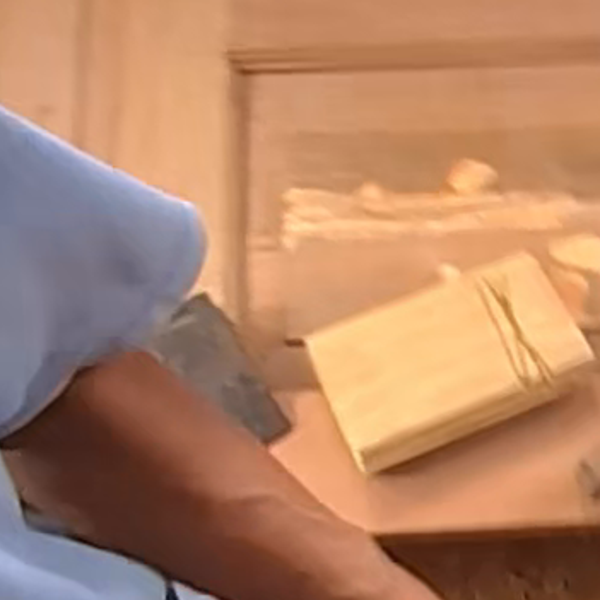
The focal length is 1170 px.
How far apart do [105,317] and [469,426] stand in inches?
13.84

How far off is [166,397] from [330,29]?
1.598 feet

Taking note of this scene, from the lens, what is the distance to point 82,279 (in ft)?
1.431

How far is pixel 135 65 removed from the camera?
36.27 inches

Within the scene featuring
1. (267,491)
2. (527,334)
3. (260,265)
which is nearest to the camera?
(267,491)

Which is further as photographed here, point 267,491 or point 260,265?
point 260,265

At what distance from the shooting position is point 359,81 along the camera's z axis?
35.38 inches

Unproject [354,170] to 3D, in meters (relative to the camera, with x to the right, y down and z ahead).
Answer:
(0.041, -0.096, 0.870)

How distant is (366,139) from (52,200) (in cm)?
50.5

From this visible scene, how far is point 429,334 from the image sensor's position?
2.518ft

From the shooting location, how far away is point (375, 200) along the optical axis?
85.6cm

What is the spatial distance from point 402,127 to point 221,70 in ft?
0.469

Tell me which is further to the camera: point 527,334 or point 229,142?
point 229,142

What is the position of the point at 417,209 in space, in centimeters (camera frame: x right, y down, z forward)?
(8.6, -6.6, 84.9)

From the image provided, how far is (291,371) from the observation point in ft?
2.685

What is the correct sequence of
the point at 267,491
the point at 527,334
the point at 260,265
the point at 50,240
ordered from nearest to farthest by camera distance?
the point at 50,240 → the point at 267,491 → the point at 527,334 → the point at 260,265

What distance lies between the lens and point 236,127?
2.936 ft

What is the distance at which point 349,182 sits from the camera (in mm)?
865

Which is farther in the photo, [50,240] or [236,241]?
[236,241]

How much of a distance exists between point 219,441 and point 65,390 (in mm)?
67

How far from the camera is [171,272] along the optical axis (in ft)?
1.555

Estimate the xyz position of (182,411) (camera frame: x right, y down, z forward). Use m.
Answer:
(-0.049, 0.047, 0.502)

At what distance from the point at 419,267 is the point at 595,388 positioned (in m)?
0.156
